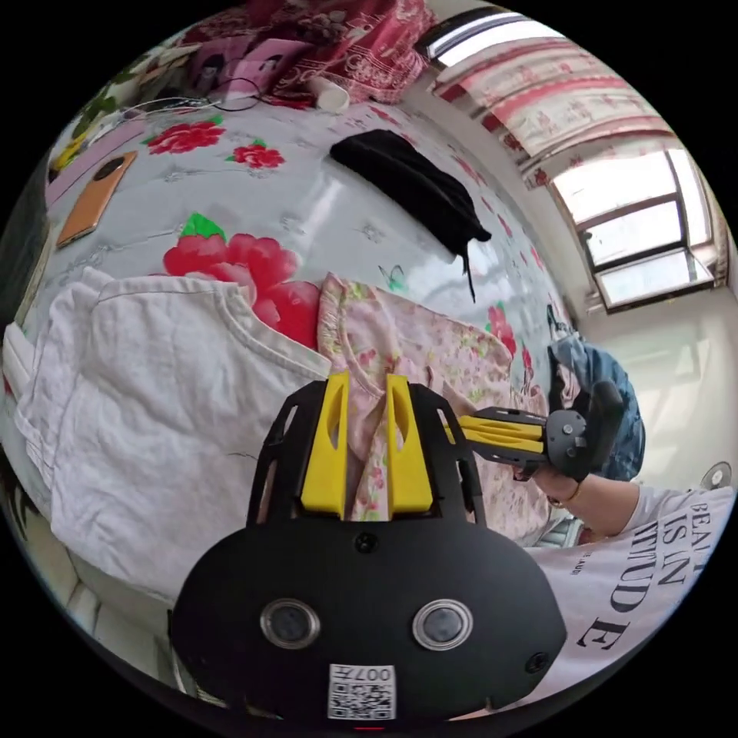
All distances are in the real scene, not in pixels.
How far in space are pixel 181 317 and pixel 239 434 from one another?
108mm

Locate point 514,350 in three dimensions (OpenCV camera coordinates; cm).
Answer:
(39.4, -6.9, 51.4)

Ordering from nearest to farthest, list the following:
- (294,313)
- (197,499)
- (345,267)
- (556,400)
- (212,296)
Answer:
(197,499), (212,296), (294,313), (345,267), (556,400)

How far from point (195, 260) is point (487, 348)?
0.489m

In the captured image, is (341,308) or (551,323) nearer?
(341,308)

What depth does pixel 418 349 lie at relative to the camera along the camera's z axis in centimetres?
29.8

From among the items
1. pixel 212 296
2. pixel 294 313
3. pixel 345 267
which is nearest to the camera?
pixel 212 296

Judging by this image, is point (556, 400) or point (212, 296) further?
point (556, 400)

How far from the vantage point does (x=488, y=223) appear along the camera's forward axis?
67.1 cm

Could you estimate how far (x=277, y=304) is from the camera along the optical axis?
0.661 feet

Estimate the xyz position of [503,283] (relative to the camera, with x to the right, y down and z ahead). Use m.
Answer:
(0.417, -0.290, 0.571)

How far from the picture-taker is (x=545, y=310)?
885 mm

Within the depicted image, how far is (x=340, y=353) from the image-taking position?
0.741 ft

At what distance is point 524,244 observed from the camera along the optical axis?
1.005 m

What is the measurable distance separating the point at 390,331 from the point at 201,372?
0.209 metres

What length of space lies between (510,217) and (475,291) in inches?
46.00

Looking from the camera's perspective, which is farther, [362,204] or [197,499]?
[362,204]

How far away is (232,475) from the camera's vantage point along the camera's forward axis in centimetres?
14.0

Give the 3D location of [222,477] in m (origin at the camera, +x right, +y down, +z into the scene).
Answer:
(-0.119, 0.082, 0.137)

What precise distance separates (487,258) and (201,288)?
704mm

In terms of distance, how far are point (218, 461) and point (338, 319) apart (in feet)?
0.599

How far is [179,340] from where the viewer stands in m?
0.130

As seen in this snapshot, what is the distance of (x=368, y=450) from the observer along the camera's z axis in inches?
8.78
